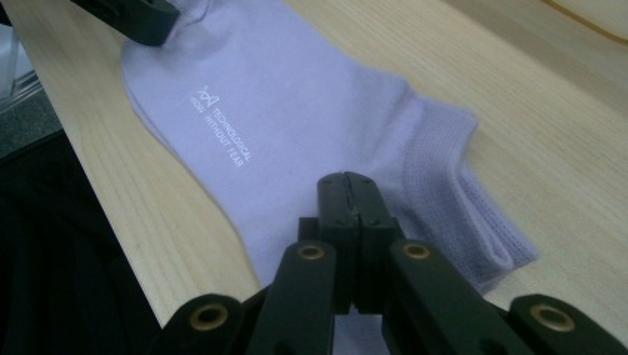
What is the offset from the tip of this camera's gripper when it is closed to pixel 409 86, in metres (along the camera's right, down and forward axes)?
(0.026, -0.042, 0.005)

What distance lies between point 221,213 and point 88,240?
16.2 cm

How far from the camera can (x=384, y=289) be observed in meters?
0.071

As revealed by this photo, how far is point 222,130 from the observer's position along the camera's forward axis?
0.119 m

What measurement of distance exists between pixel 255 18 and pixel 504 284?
0.147 m

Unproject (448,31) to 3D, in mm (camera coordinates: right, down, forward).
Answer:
(61, -66, 144)

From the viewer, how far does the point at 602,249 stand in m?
0.103

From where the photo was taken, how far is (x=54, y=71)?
15.9 cm

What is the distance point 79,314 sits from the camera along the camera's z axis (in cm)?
19.7

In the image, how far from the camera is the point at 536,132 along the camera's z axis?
121mm

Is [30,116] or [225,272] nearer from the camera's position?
[225,272]

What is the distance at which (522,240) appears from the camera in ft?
0.300

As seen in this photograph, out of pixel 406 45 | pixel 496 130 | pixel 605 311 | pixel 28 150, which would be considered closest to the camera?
pixel 605 311

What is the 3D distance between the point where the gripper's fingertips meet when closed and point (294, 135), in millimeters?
28

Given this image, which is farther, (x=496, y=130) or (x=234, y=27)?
(x=234, y=27)

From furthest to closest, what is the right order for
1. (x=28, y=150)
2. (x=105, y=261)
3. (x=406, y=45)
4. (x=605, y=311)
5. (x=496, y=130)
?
(x=28, y=150) → (x=105, y=261) → (x=406, y=45) → (x=496, y=130) → (x=605, y=311)

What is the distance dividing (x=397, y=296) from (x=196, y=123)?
0.325 ft

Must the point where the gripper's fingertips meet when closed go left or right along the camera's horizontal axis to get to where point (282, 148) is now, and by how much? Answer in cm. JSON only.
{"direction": "left", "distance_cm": 1.9}

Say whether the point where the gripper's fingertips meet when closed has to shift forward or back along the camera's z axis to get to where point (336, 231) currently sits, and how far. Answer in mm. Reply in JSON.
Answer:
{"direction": "back", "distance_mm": 40}

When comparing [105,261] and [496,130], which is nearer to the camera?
[496,130]

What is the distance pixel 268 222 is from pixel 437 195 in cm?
5.2

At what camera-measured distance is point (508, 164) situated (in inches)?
4.62

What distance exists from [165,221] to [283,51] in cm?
8.4

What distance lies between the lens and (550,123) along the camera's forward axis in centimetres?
12.2

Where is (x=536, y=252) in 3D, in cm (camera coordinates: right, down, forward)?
(7.3, 2.4, 10.4)

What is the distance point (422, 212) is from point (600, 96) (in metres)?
0.095

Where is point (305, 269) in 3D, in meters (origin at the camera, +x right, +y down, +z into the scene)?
(-0.001, 0.017, 0.061)
